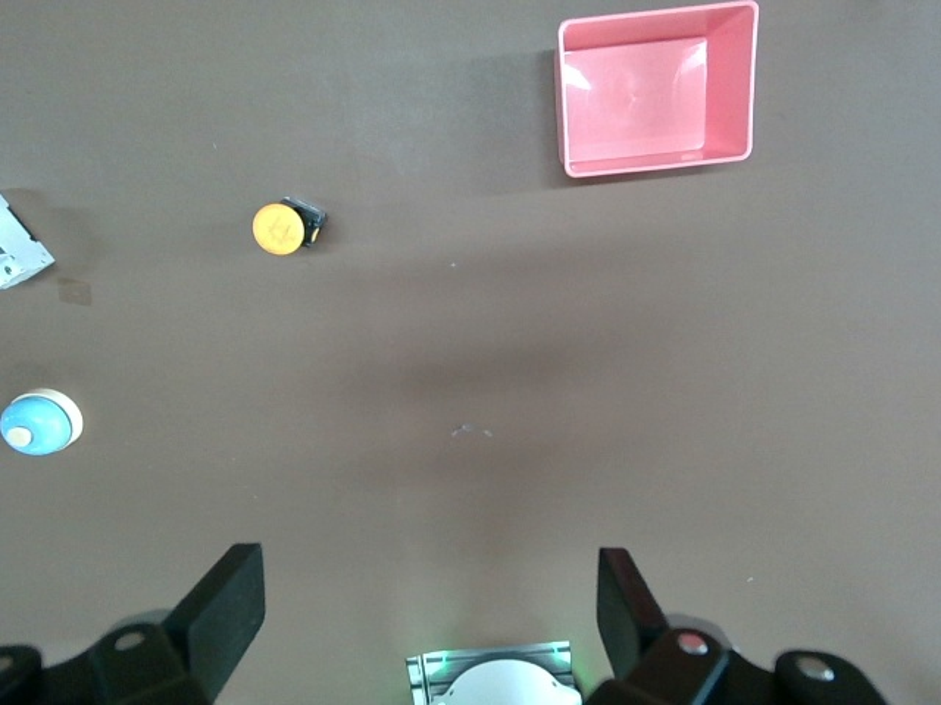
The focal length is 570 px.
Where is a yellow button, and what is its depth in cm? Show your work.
Pixel: (275, 226)
Endpoints: (278, 203), (278, 254)
Span in the image = 254 - 203 = 51 px
True span ≈ 3.9 cm
Depth = focal length × true span / span in the image = 570 × 3.9 / 51 = 43.6 cm
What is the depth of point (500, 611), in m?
0.66
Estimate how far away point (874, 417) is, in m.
0.58
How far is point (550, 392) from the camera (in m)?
0.57
